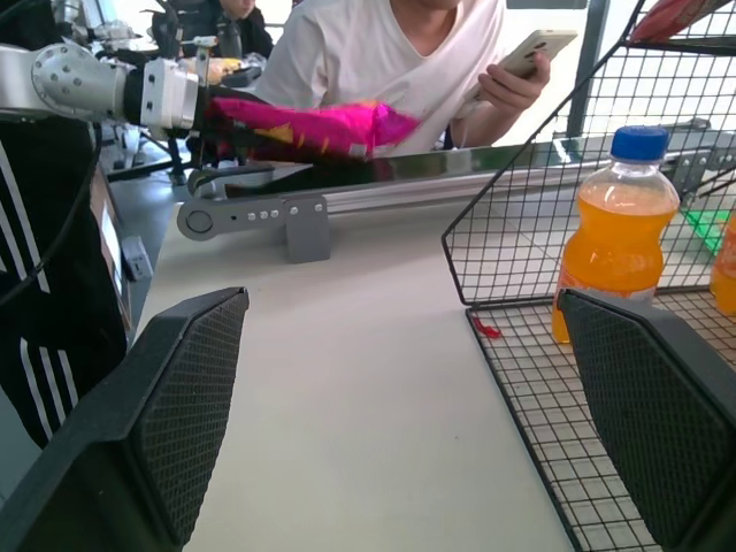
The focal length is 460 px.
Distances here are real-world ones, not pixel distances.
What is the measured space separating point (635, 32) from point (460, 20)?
59.2 cm

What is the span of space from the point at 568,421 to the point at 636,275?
0.335 feet

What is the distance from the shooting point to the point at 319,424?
293mm

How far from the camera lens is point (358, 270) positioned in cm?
46.1

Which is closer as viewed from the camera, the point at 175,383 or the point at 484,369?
the point at 175,383

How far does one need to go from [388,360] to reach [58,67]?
14.82 inches

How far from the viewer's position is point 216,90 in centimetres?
44.4

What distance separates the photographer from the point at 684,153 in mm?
528

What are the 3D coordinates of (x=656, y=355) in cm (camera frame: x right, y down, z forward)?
(4.5, 1.2, 6.9)

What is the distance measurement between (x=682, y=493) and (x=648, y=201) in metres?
0.25

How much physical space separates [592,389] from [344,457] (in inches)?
8.31

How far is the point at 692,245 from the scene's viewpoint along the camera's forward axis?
465 millimetres

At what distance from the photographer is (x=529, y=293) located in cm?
40.8

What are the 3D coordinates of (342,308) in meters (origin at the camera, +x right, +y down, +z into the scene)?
(-0.019, 0.030, 0.404)

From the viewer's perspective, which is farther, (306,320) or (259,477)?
(306,320)

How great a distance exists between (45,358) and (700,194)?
1027mm

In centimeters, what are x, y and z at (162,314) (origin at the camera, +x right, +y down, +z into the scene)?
(-3.5, 0.7, 7.8)

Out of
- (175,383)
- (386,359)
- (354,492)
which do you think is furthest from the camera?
(386,359)

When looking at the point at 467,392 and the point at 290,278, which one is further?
the point at 290,278

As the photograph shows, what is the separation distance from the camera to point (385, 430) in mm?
286

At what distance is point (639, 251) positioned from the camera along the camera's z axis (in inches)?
11.00

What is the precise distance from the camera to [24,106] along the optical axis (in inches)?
15.47

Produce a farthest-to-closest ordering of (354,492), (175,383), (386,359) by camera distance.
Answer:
1. (386,359)
2. (354,492)
3. (175,383)
